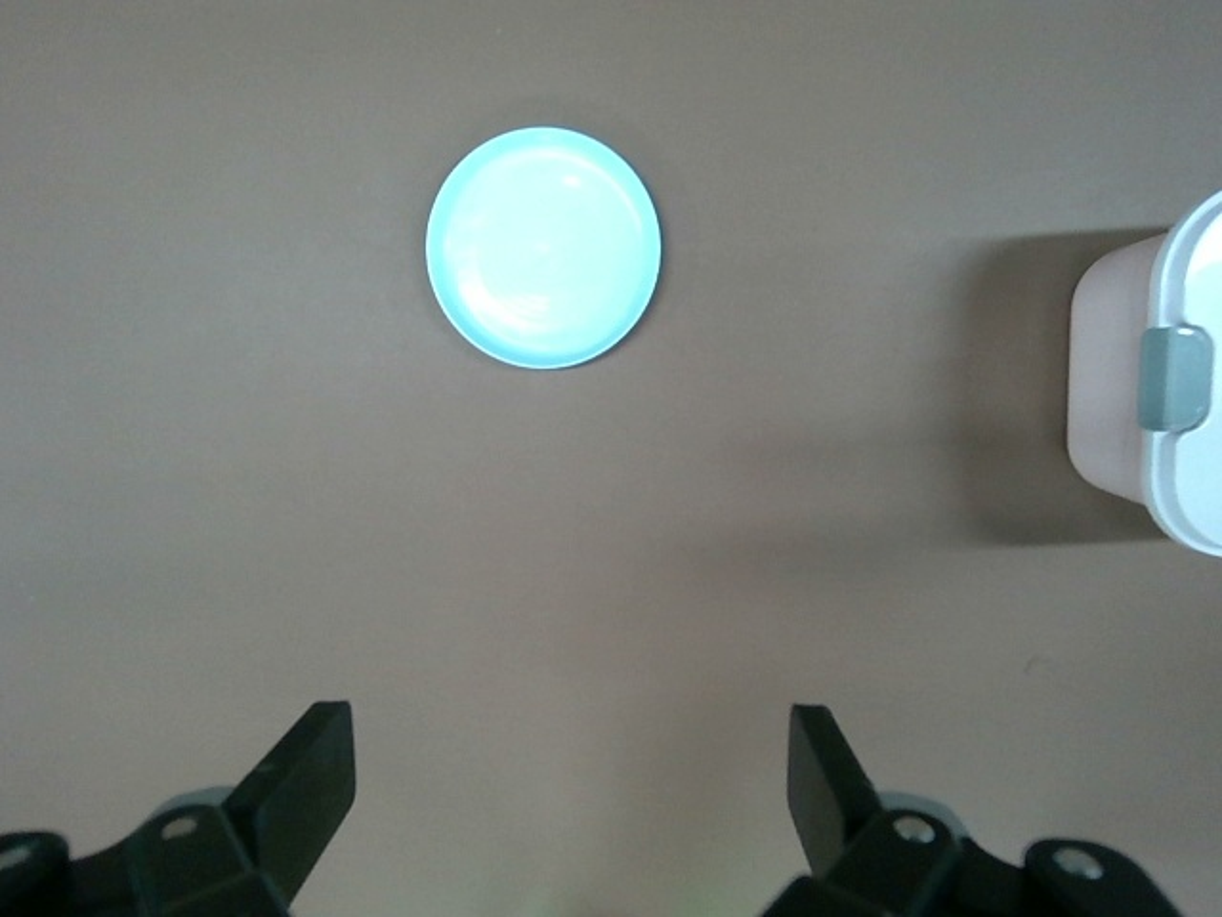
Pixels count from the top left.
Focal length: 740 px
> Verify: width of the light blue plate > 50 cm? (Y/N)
N
